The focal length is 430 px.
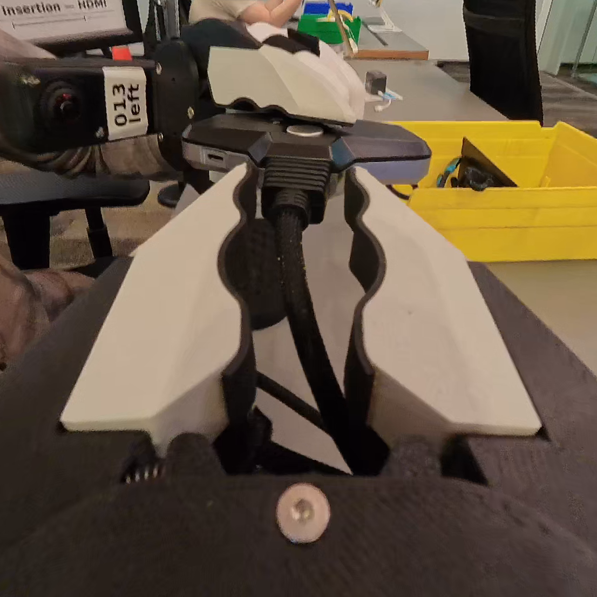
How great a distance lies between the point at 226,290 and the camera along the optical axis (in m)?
0.09

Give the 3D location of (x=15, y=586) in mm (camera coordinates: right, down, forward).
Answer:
(-28, 28, 51)

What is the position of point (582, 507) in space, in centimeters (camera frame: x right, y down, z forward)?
(3.5, 2.5, 6.0)

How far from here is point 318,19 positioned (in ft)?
5.71

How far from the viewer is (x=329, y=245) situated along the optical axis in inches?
20.75

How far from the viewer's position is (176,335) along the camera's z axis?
3.09 inches

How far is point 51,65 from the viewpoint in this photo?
0.19 meters

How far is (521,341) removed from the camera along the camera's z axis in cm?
7.9

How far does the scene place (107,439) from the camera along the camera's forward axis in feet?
0.22

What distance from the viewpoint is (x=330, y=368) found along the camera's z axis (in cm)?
12.0

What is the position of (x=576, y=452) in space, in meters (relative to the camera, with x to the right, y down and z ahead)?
(0.038, 0.020, 0.065)

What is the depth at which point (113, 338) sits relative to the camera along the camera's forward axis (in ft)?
0.26
